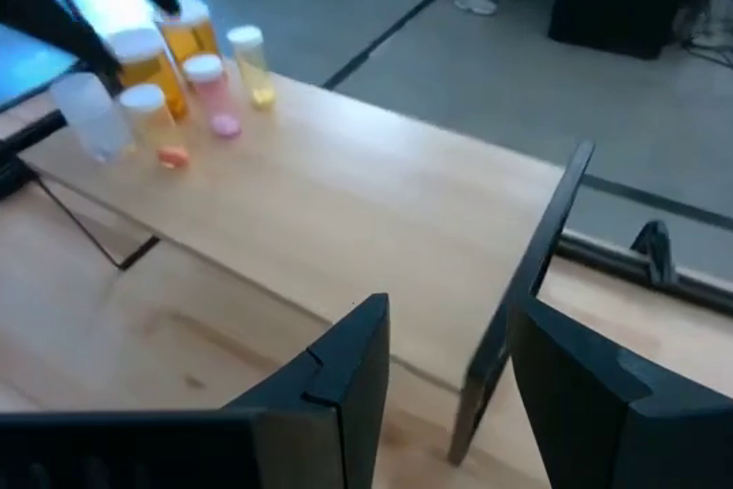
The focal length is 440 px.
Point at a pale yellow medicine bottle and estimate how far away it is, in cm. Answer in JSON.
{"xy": [246, 35], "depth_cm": 35.0}
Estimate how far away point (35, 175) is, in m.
0.541
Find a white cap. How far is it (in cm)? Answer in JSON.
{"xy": [204, 67], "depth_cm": 32.0}
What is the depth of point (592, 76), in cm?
221.6
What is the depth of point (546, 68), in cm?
226.4
